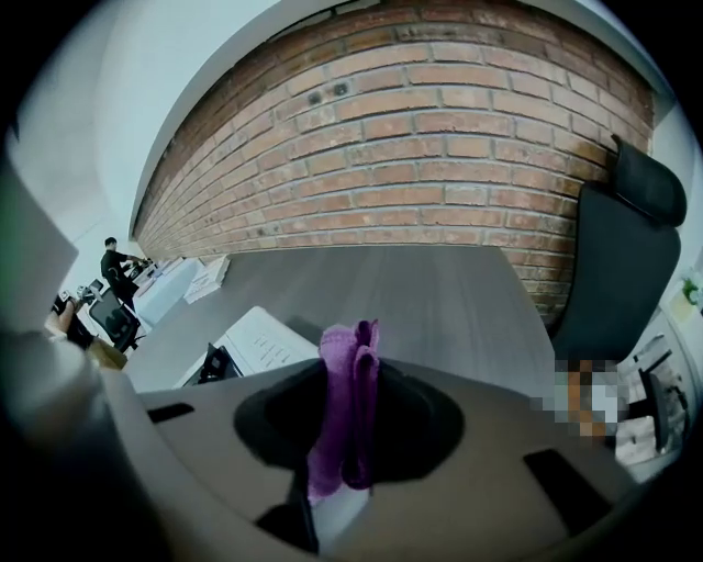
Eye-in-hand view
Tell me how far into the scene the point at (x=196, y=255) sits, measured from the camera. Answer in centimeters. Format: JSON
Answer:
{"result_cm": 101.3}
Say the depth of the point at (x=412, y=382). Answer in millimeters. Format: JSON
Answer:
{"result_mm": 67}
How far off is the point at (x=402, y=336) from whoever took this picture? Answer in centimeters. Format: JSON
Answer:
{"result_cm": 27.0}
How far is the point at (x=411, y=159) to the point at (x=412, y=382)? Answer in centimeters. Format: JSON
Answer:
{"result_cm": 45.3}
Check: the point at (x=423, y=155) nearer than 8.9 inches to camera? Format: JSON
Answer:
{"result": false}
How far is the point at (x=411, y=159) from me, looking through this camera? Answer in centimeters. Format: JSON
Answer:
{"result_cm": 34.0}
